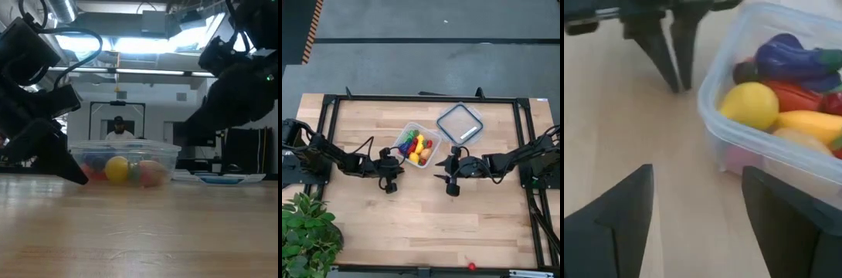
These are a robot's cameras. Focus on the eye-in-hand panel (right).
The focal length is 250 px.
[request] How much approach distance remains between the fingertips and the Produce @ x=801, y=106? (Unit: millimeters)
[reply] 119
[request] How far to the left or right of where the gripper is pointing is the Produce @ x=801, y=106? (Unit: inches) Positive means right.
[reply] 3.9
